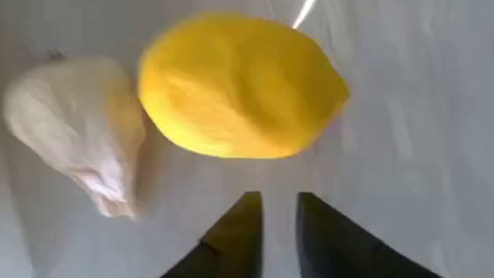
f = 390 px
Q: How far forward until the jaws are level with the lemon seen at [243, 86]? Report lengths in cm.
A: 1.7 cm
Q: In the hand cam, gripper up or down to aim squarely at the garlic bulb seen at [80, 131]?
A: up
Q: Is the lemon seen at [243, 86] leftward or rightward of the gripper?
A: left
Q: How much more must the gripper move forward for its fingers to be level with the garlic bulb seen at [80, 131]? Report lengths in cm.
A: 2.7 cm
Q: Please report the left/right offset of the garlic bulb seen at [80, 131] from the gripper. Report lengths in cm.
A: left: 6.5 cm
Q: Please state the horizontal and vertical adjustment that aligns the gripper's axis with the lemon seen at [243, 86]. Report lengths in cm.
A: left: 1.1 cm, up: 3.2 cm
